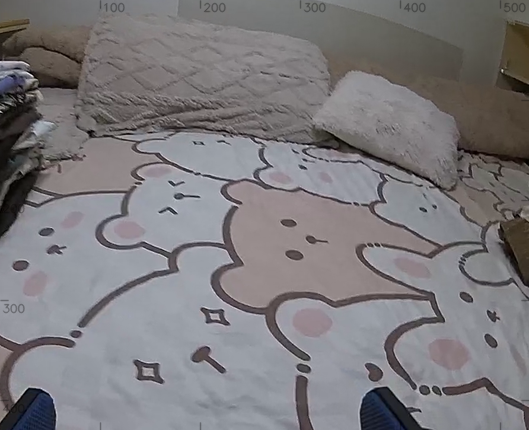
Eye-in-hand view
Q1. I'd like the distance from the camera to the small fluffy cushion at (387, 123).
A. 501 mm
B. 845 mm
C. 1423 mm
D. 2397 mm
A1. B. 845 mm

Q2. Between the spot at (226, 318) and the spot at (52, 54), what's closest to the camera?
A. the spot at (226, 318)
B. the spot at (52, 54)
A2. A. the spot at (226, 318)

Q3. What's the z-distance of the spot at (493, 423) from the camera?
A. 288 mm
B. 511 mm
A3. A. 288 mm

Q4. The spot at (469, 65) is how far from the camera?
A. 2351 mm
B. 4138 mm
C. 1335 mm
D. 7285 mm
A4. C. 1335 mm

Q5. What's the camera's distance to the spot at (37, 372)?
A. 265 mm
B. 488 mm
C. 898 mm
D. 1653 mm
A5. A. 265 mm

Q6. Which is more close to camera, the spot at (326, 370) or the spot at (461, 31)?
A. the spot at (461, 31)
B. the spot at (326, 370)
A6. B. the spot at (326, 370)

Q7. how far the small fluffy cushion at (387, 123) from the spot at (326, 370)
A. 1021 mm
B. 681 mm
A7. B. 681 mm

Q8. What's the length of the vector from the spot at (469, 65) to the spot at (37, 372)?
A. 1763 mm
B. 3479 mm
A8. A. 1763 mm

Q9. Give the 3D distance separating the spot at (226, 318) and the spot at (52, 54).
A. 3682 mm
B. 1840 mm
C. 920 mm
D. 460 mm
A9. C. 920 mm

